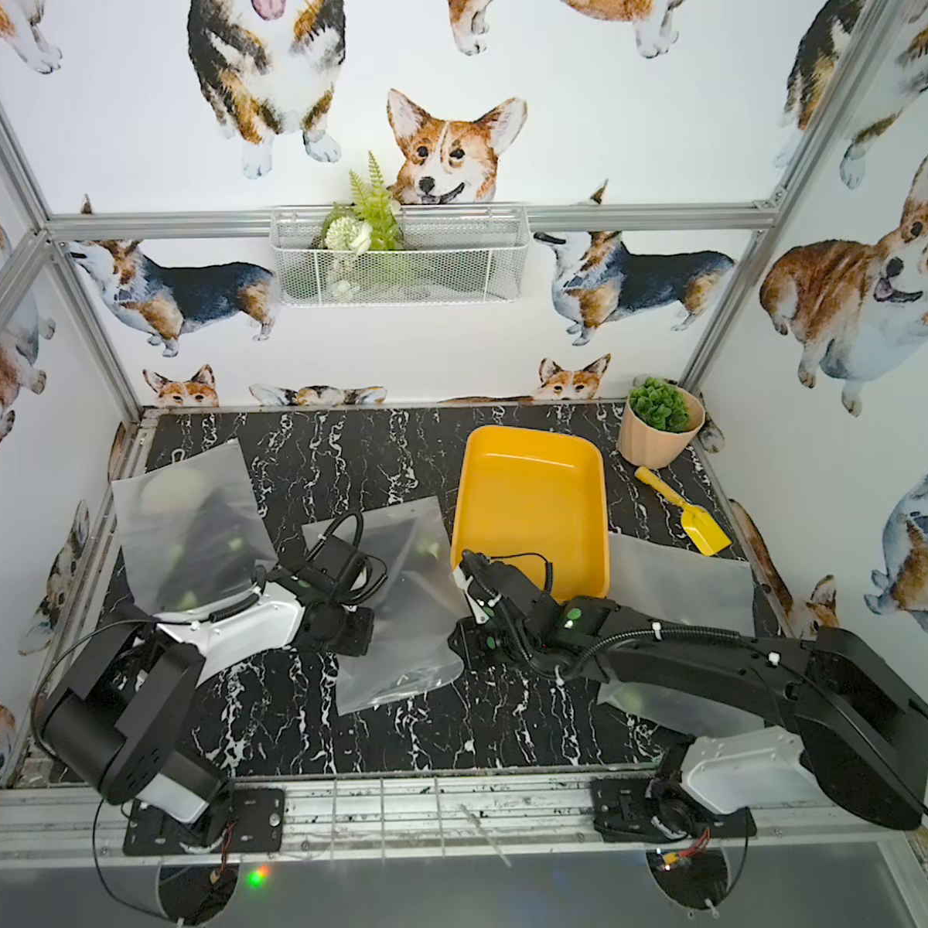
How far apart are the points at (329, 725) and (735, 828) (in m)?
0.55
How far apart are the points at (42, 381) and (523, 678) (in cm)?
89.7
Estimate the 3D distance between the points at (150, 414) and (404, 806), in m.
0.93
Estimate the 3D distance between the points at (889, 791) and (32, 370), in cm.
111.6
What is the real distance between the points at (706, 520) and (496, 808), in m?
0.61
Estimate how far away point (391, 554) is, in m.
0.98
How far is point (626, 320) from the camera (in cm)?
113.2
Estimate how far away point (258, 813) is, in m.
0.76
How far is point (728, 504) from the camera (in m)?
1.14
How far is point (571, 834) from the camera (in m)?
0.75
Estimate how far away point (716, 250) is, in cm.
102.5
